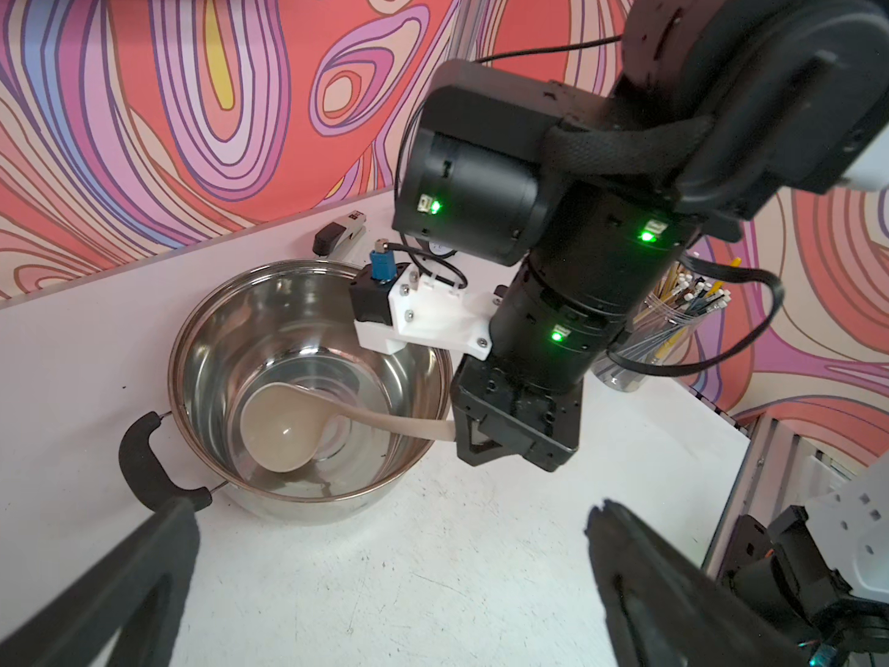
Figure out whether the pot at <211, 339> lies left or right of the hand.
Left.
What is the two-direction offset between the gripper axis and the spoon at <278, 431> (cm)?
It's 11.0cm left and 19.6cm down.
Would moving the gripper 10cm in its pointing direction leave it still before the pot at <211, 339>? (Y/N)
Y
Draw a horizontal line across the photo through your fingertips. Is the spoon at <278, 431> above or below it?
In the photo, the spoon at <278, 431> is above the fingertips.
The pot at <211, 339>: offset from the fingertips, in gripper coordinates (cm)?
Go 18.3cm left, 13.5cm down and 28.4cm forward.
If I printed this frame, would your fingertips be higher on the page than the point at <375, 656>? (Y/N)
Y.
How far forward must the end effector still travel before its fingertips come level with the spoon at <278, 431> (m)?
0.228m more.
